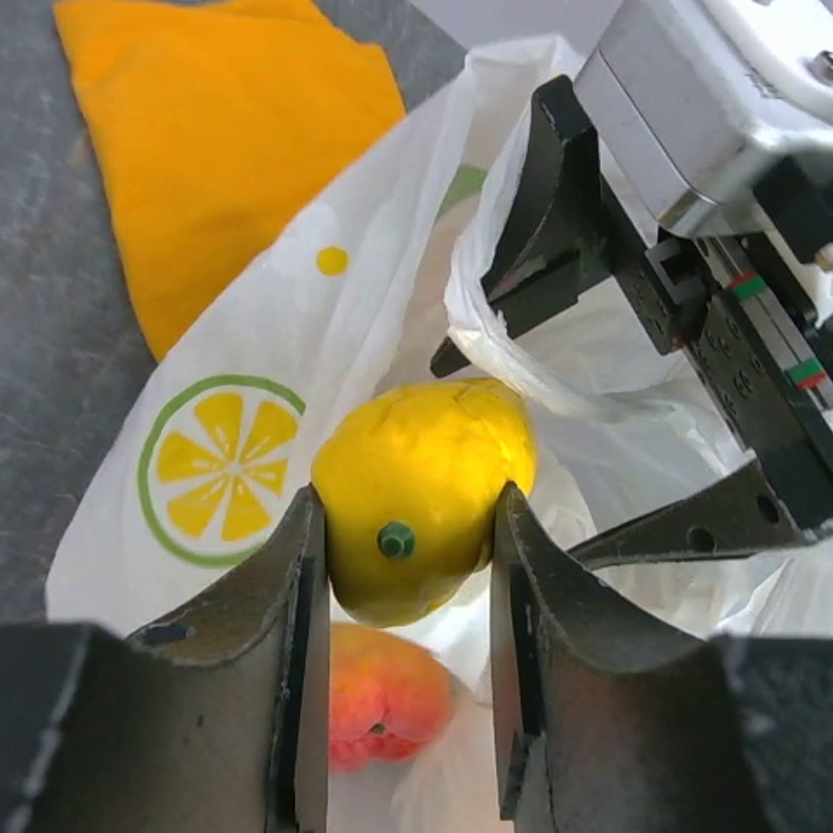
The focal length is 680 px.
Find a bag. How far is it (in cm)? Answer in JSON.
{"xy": [337, 320], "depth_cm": 22.6}
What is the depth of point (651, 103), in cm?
12.2
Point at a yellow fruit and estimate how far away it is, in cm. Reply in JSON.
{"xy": [410, 476], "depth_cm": 13.1}
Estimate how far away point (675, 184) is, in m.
0.122
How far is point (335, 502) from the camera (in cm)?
13.2
